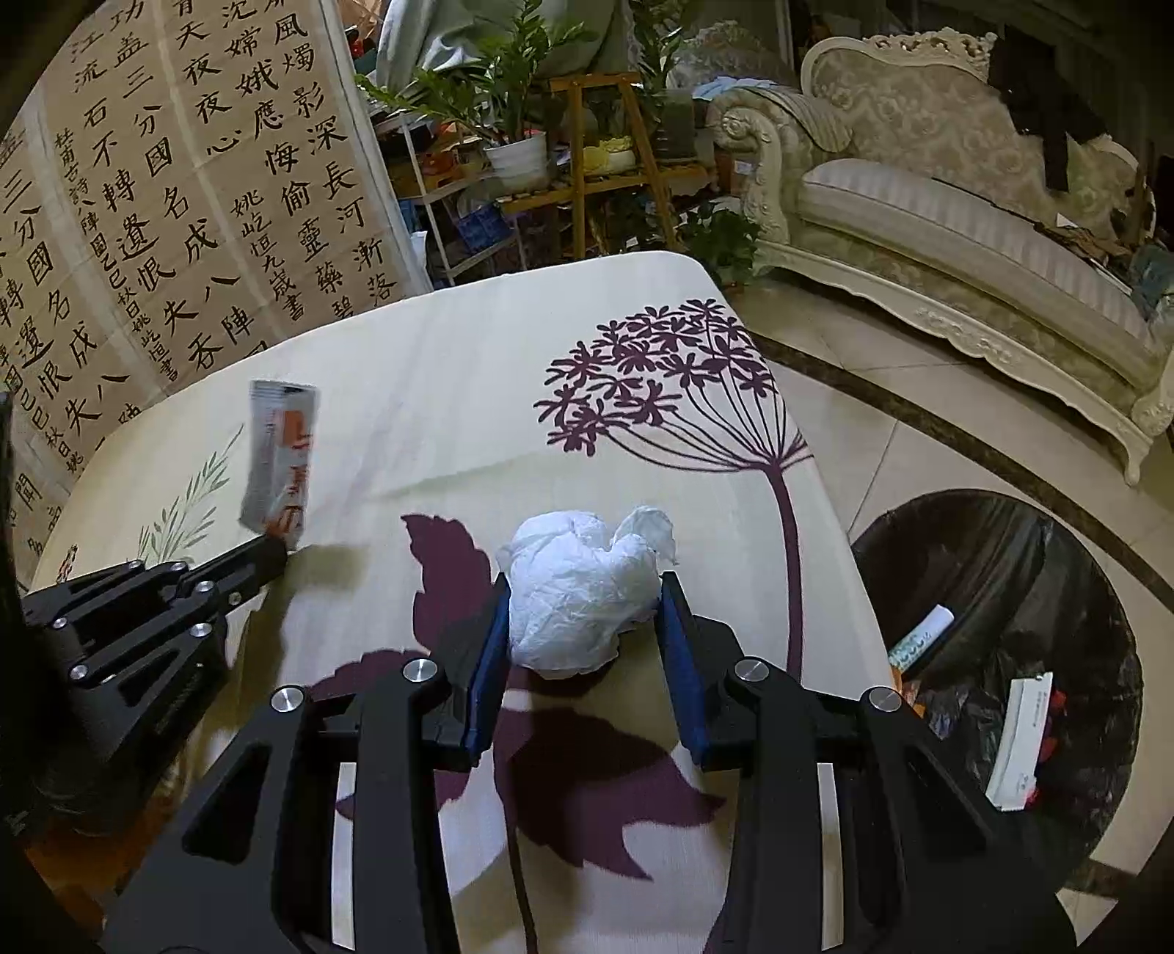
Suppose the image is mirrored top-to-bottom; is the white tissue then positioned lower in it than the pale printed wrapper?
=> no
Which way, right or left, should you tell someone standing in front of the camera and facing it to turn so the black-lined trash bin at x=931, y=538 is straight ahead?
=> left
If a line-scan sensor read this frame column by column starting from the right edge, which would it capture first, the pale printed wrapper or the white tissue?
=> the white tissue
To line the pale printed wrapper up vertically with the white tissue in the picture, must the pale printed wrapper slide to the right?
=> yes
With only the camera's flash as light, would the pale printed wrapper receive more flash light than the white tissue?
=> no
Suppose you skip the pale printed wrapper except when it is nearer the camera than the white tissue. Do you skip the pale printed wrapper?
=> yes
